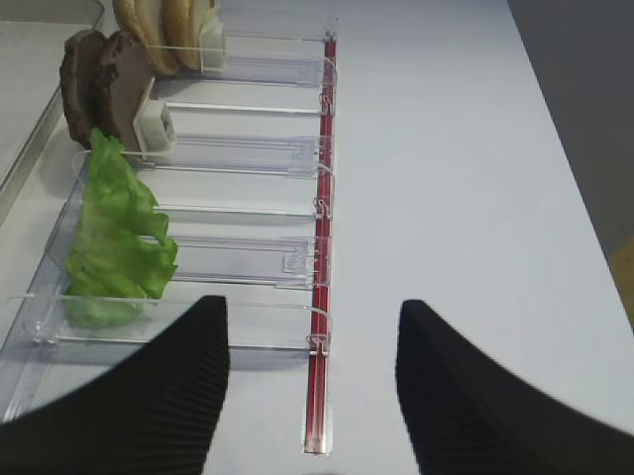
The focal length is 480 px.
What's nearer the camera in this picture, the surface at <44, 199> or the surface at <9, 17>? surface at <44, 199>
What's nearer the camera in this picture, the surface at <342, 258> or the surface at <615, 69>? surface at <342, 258>
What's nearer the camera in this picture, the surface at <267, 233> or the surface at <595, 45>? surface at <267, 233>
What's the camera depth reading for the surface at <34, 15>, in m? 0.499
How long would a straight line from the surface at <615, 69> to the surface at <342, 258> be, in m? 0.691
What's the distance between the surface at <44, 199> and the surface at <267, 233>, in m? 0.171
